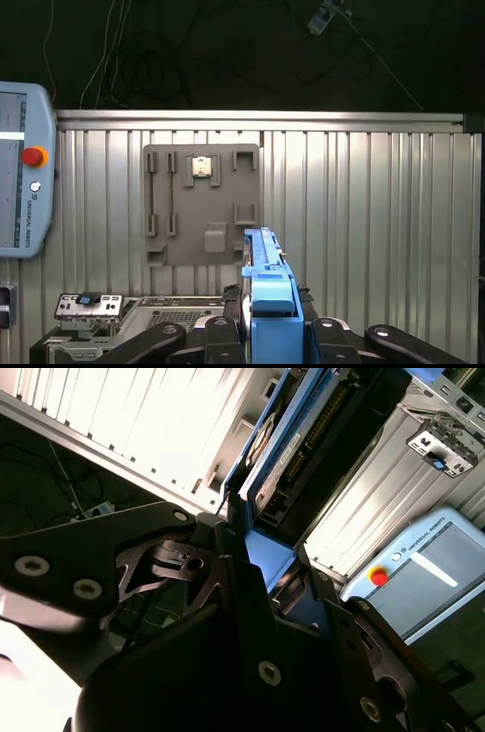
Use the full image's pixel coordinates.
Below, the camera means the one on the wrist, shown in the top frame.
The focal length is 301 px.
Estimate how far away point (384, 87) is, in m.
1.399
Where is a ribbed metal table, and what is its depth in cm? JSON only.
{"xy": [364, 228], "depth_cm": 55.8}
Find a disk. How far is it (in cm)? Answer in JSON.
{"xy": [265, 265], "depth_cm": 15.6}
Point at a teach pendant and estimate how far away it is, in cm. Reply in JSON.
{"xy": [23, 190], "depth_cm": 50.1}
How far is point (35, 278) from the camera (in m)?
0.539
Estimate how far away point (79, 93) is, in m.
1.363
